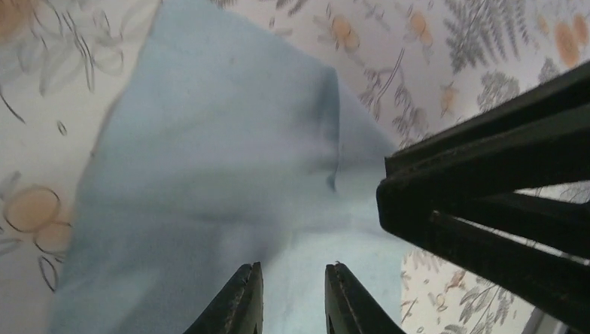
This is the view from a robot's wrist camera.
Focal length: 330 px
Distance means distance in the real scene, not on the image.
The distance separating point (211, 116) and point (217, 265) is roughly 5.2 cm.
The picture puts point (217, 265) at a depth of 11.2 cm.
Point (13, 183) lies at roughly 8.6 cm from the camera.
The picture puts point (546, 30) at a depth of 26.5 cm.
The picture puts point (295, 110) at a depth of 13.5 cm.
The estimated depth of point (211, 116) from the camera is 11.6 cm.
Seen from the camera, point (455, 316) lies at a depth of 17.1 cm.
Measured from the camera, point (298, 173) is 13.2 cm away.
